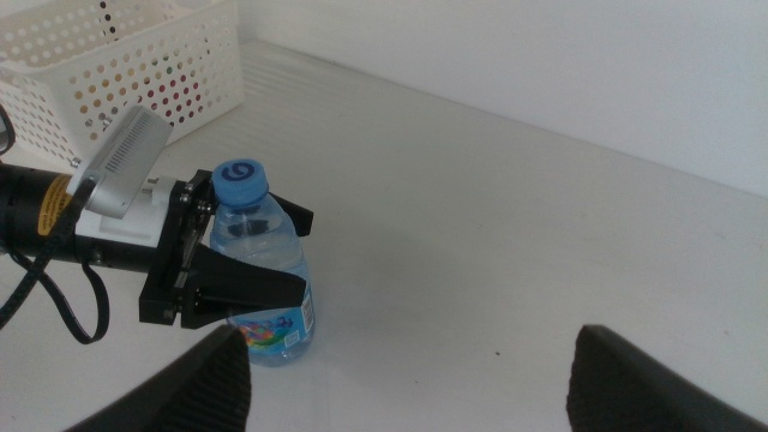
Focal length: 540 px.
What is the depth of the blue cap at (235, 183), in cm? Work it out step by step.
True size ≈ 3.0 cm
Opposite edges: (215, 189), (265, 175)
Size in the image = √((265 - 215)² + (189 - 175)²) = 52 px
Distance from the camera = focal length × true size / size in the image = 540 × 3.0 / 52 = 31.2 cm
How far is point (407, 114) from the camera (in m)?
0.725
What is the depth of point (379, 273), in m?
0.499
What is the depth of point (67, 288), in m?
0.485
